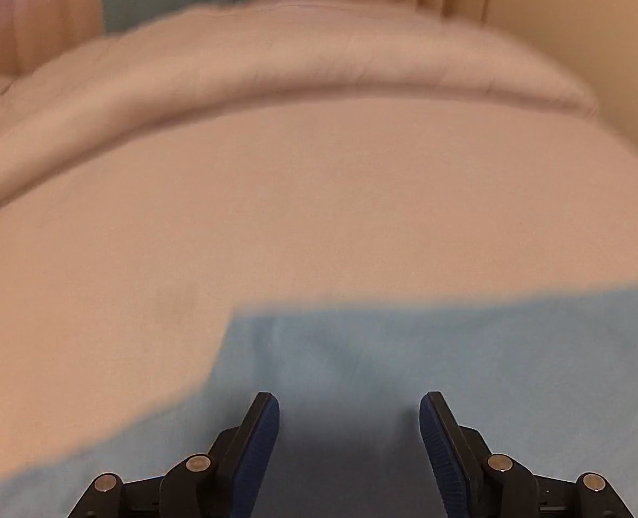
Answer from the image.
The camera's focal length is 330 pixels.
Query: If I'm looking through this camera, how far away is pixel (325, 161) in inches? Reply in plain English.
Result: Roughly 10.7 in.
Query: what is distance of pixel (179, 54) to the camera
Answer in inches. Reply in plain English.
Result: That's 12.7 in.
Query: does pixel (389, 301) sit closer to the lens than pixel (419, 85) does
Answer yes or no.
Result: yes
Query: camera to pixel (505, 90) distance pls
Answer in inches. Reply in plain English.
Result: That's 16.1 in.
Query: Depth to pixel (581, 290), please. Answer in inches. Reply in plain English.
Result: That's 7.1 in.
Query: Estimate how far from the lens pixel (358, 154) is. Answer in inches. Reply in plain English.
Result: Looks like 11.1 in.
Query: Checking: how far is pixel (179, 54) from pixel (358, 154) in inches? Reply in plain English.
Result: Around 10.3 in.
